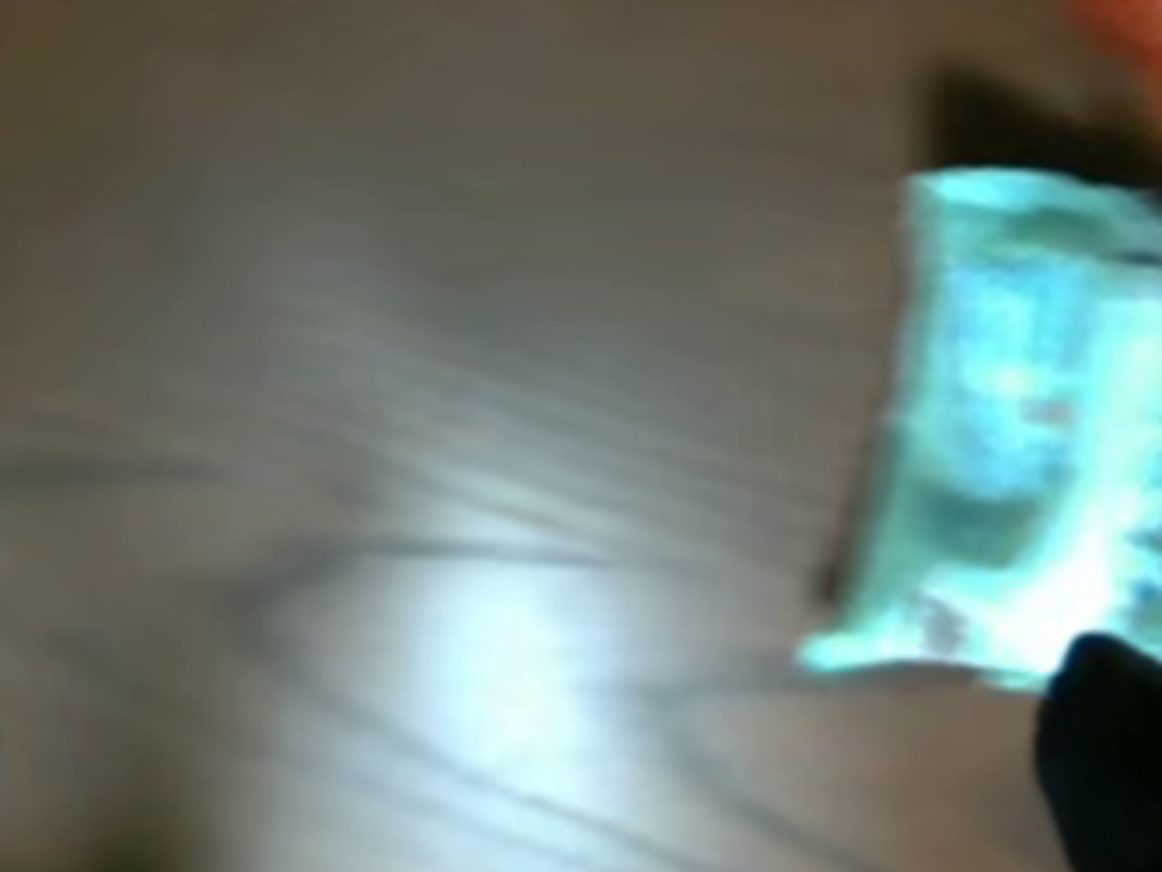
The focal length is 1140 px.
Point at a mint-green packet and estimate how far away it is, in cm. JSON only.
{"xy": [1093, 306], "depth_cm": 21.5}
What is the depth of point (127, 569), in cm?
29.6
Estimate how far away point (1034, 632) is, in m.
0.228
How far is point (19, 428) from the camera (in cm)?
29.0
